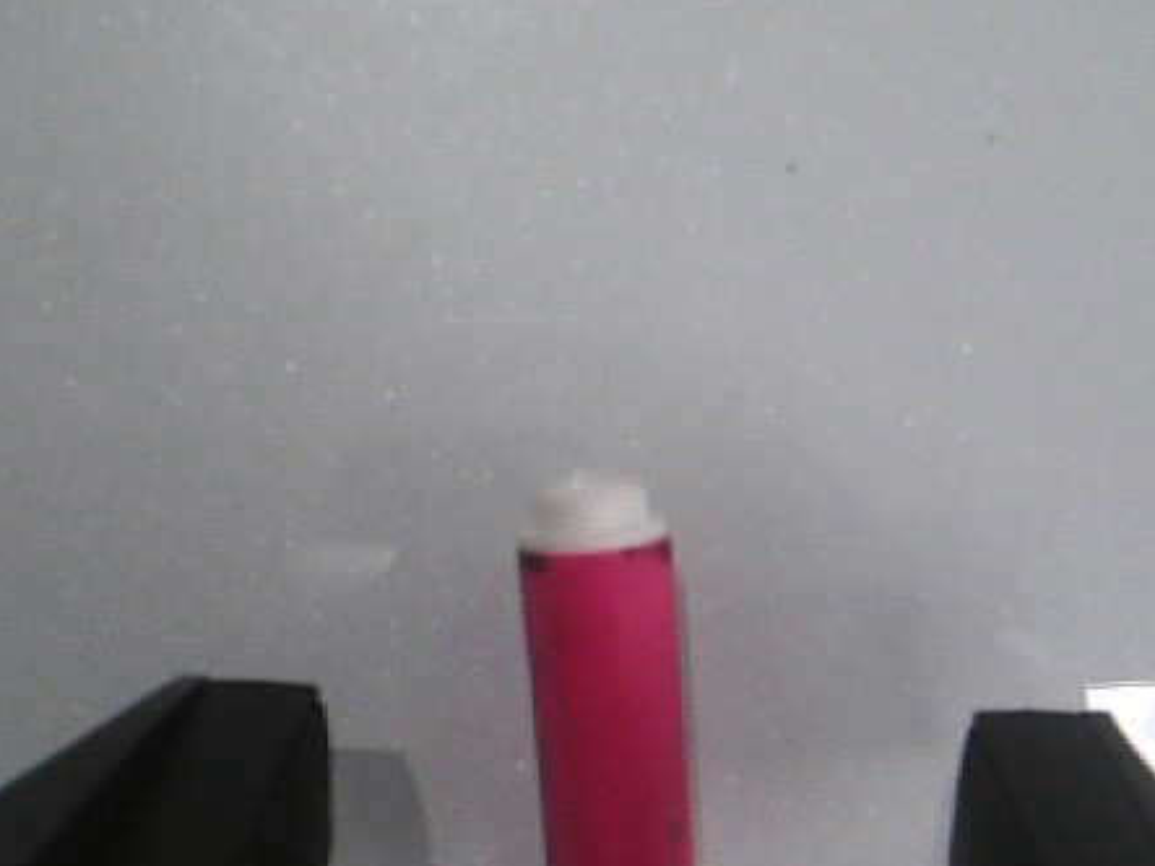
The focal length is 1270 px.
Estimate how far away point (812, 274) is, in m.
0.136
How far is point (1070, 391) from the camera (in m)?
0.138
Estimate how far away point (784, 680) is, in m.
0.139
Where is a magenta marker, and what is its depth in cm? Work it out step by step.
Location: (599, 589)
Edges: (545, 832), (690, 820)
Size in the image = √((690 - 545)² + (832 - 820)²) = 145 px
Physical size ≈ 1.5 cm
Depth = focal length × physical size / size in the image = 1270 × 1.5 / 145 = 13.1 cm
